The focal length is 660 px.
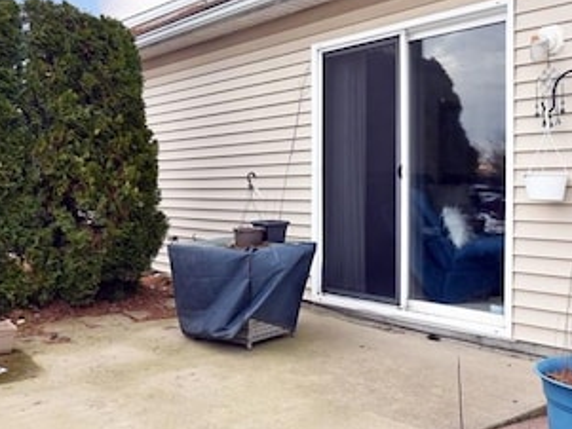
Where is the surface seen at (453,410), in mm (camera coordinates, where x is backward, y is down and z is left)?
(-3049, 900, -767)

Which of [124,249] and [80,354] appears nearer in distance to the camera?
[80,354]

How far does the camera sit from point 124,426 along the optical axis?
9.47 feet

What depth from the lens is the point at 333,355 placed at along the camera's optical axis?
3988 mm

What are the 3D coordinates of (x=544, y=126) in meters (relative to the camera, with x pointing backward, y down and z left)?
(-3.79, -0.51, -1.49)

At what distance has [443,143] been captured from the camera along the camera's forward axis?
4407mm

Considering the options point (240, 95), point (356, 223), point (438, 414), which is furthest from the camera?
point (240, 95)

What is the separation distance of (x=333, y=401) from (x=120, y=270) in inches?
113

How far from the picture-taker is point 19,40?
5033 mm

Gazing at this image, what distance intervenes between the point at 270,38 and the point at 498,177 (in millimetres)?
2518

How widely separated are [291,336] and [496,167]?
1724 mm

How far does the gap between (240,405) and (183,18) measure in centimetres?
422

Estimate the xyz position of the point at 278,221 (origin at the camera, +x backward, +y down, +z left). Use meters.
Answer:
(-5.58, 0.05, 0.06)

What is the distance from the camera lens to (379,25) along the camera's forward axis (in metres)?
4.74

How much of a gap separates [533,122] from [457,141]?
0.58m

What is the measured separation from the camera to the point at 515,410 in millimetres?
3060

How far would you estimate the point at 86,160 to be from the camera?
525 centimetres

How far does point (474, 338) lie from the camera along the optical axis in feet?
13.9

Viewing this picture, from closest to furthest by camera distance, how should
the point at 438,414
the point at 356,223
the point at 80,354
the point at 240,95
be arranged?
1. the point at 438,414
2. the point at 80,354
3. the point at 356,223
4. the point at 240,95

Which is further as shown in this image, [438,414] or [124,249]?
[124,249]

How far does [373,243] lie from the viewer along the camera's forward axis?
4.92 meters

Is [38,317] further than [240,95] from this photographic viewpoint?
No

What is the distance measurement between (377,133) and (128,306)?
2517 mm
